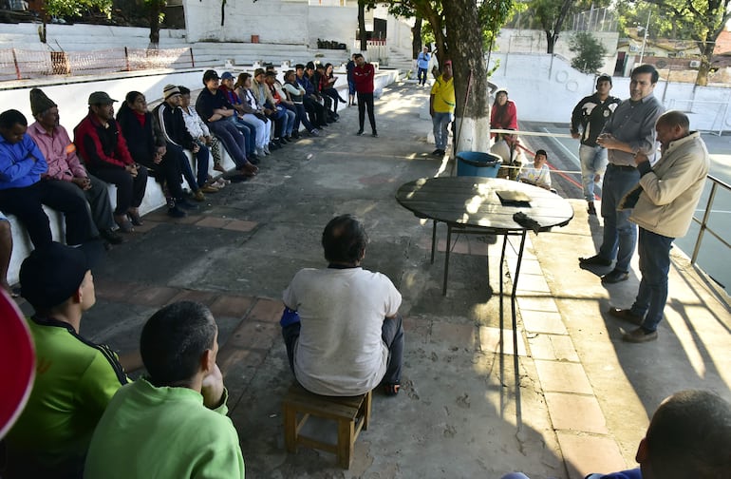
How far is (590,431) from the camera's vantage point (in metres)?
2.43

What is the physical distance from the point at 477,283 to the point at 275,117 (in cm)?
552

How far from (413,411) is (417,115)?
11.1 meters

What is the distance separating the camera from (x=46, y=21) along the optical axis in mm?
20734

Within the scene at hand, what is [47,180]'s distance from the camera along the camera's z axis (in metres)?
3.86

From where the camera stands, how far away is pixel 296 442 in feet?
7.16

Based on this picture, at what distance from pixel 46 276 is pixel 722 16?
3274 centimetres

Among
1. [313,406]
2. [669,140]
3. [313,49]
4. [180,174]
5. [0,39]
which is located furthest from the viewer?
[313,49]

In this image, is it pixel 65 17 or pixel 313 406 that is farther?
pixel 65 17

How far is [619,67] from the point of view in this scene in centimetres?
2683

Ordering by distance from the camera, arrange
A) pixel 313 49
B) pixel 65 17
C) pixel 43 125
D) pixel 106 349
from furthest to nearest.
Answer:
1. pixel 313 49
2. pixel 65 17
3. pixel 43 125
4. pixel 106 349

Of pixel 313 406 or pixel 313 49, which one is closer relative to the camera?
pixel 313 406

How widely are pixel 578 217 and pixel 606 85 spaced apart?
157cm

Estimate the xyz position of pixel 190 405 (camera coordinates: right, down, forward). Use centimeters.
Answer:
(-45, 43, 120)

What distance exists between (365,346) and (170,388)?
98cm

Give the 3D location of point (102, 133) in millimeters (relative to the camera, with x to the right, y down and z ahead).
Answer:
(-2501, -1005, 4418)

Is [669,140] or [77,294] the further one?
[669,140]

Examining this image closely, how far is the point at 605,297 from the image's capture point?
12.4 feet

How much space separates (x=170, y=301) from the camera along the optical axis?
136 inches

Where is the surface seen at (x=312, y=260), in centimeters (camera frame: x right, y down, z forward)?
(-48, 19, 423)

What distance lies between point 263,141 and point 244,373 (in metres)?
5.40

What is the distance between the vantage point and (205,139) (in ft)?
19.7

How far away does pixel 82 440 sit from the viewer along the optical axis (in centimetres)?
152
